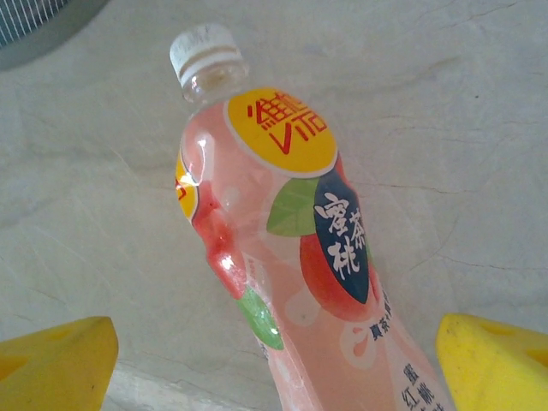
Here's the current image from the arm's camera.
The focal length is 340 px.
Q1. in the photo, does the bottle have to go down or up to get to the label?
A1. up

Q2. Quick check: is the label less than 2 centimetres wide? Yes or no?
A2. No.

